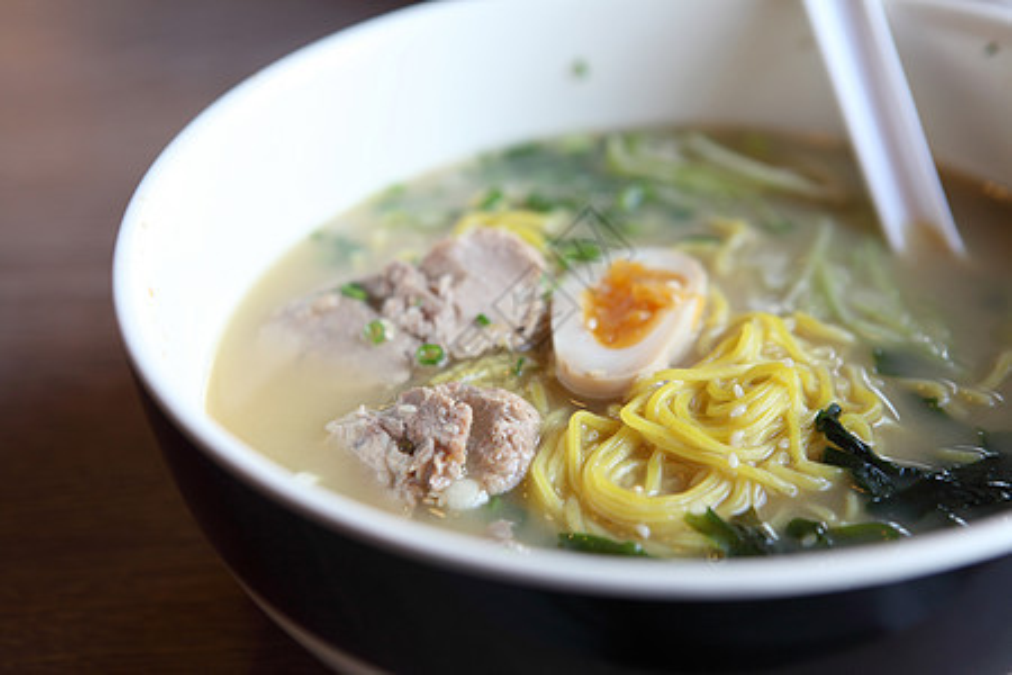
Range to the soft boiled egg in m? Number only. 0.438
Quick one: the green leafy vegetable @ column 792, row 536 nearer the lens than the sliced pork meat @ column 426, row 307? Yes
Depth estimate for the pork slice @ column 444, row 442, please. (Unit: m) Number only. 0.389
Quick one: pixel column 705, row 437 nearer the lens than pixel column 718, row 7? Yes
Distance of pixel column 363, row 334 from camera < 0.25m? No
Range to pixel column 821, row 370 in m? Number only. 0.427
